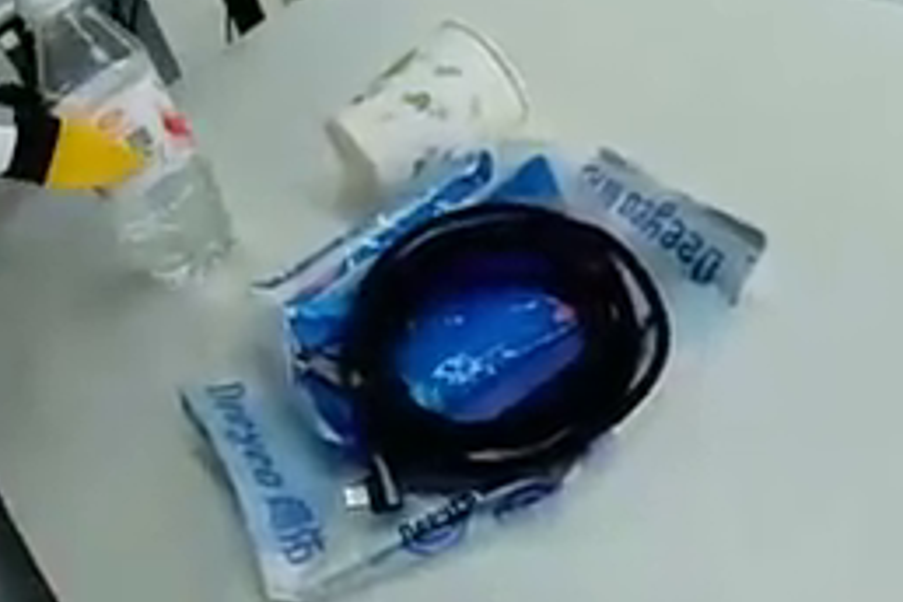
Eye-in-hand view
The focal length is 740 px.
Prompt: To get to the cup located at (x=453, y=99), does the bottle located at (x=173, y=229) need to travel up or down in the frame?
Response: Up

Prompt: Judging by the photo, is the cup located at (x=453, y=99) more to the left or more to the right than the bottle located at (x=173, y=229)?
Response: Right

